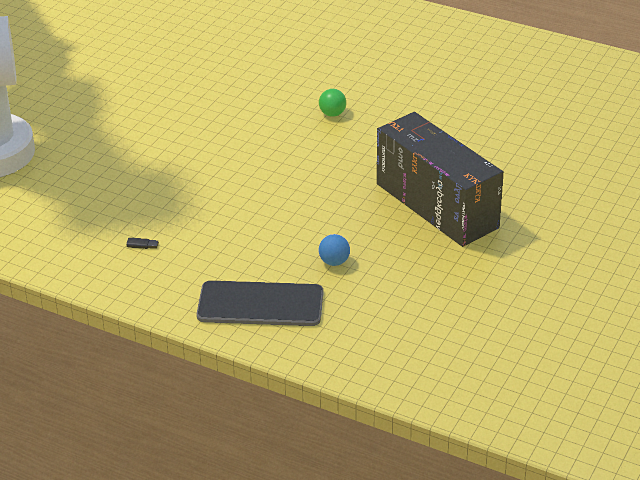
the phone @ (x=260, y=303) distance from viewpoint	1.93 m.
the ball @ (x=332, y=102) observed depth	2.23 m.
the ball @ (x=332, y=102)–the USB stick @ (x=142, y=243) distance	0.38 m.
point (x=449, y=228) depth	2.03 m.
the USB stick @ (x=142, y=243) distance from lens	2.03 m.
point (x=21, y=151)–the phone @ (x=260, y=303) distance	0.45 m.
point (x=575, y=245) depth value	2.02 m.
